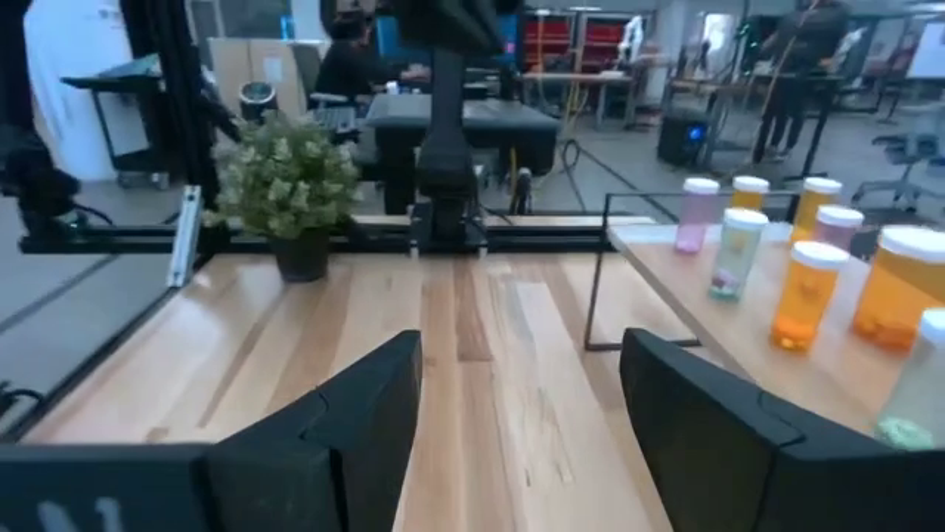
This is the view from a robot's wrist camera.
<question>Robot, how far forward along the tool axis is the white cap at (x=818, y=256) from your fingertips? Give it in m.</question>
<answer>0.157 m</answer>
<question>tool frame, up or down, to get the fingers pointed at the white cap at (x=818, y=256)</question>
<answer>down</answer>
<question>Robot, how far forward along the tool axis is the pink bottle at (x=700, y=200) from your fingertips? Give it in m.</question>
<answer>0.299 m</answer>
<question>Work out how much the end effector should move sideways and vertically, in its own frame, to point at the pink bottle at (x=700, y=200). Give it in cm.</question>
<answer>right: 17.5 cm; down: 3.2 cm</answer>
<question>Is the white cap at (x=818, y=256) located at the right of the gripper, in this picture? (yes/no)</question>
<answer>yes</answer>
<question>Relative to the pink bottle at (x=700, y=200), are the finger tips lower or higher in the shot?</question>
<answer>lower</answer>
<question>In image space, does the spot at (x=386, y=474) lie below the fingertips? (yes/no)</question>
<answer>yes</answer>
